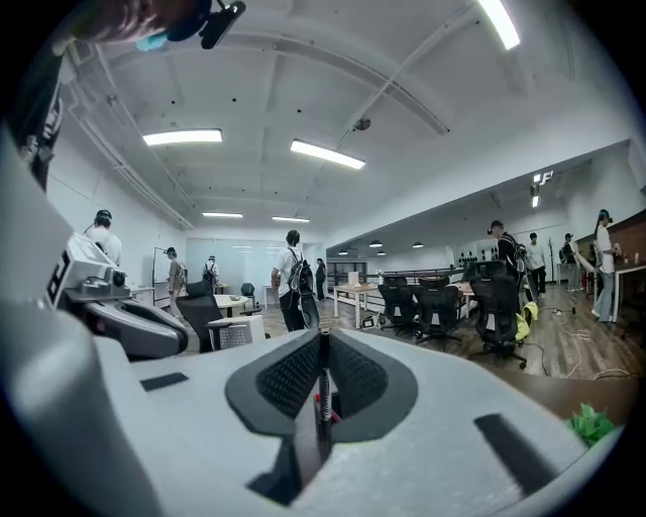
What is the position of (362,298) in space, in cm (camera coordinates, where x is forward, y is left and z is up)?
(452.2, -117.8, -141.7)

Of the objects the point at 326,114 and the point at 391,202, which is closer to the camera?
the point at 326,114

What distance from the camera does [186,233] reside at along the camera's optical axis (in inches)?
173.68

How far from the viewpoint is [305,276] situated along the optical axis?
5.969 feet

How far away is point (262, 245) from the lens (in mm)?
5347

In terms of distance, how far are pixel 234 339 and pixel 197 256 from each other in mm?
5133

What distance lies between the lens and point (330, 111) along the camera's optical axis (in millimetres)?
1978

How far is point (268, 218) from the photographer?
5.549m

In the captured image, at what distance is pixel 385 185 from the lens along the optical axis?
3.348 meters

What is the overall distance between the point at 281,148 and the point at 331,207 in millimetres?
3214

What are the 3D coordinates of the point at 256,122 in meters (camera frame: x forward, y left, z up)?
(2.075, 1.204, 2.306)

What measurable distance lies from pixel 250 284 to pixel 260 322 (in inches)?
155.40

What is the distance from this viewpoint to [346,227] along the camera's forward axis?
16.494ft

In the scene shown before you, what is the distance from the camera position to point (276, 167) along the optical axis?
3414mm

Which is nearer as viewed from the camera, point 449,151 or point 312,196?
point 449,151

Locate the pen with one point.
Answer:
[325, 393]

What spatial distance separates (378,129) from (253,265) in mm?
5244

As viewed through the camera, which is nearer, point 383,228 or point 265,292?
point 383,228
